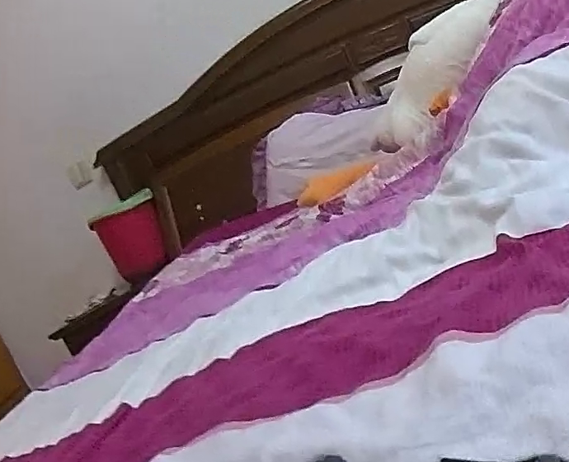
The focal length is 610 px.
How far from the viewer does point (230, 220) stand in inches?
78.83

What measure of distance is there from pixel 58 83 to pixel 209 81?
67.7 cm

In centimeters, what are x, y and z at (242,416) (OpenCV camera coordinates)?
(-3.3, 12.6, 41.5)

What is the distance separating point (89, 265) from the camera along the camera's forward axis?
2.411 meters

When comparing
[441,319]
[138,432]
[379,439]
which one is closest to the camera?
[379,439]

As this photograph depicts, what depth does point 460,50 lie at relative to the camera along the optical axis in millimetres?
1284

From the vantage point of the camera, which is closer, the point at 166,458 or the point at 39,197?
the point at 166,458

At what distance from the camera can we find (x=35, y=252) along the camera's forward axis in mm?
2469

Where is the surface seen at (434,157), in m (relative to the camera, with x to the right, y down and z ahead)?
(0.272, -0.139, 1.106)

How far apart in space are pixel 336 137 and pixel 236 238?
0.426 meters

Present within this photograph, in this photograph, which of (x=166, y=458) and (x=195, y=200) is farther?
(x=195, y=200)

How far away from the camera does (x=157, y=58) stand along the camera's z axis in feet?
7.089

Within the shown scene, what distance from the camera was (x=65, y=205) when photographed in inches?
93.72

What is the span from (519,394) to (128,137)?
2105 millimetres

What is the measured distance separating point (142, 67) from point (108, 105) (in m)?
0.195

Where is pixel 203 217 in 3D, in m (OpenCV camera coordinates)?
(-0.274, -0.050, 2.059)

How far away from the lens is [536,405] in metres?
0.244

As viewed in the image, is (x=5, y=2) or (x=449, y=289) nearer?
(x=449, y=289)

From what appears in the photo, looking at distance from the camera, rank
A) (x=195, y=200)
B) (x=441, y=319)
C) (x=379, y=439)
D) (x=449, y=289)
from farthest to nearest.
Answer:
(x=195, y=200) → (x=449, y=289) → (x=441, y=319) → (x=379, y=439)

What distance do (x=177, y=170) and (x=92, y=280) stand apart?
0.639 meters

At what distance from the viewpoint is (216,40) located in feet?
6.880

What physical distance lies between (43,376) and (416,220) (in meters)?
2.412

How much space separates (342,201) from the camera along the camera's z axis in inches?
50.35
